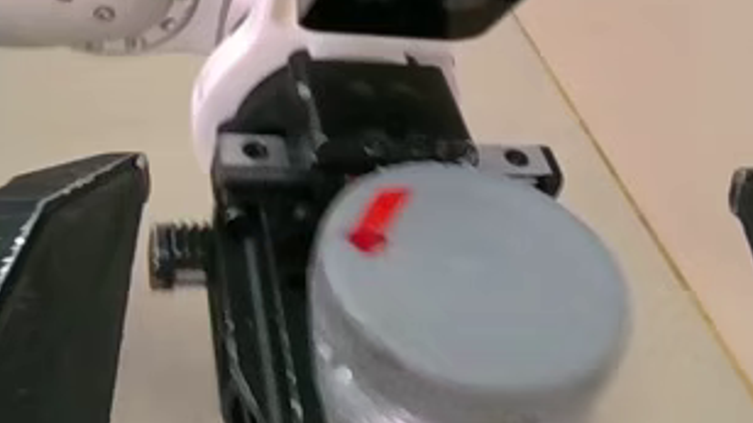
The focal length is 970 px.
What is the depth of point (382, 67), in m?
0.211
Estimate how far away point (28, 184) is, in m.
0.085
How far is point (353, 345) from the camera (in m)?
0.127
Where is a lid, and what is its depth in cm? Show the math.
Location: (470, 289)
Edge pixels: (311, 284), (626, 294)
Apparent size = √((626 − 311)² + (294 − 284)²) = 315 px
True size ≈ 4.4 cm
Distance = focal length × true size ÷ apparent size = 970 × 4.4 ÷ 315 = 13.5 cm
